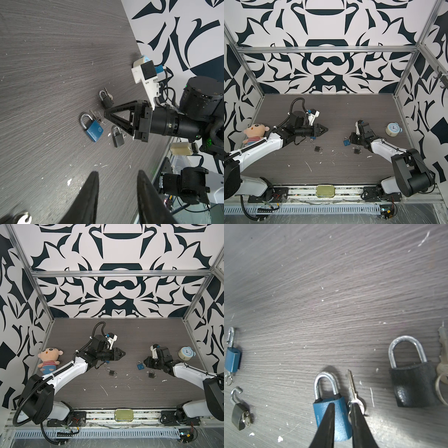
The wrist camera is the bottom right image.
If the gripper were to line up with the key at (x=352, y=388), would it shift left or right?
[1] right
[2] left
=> 1
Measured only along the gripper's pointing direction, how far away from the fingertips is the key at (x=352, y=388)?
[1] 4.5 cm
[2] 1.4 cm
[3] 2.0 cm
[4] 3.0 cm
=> 4
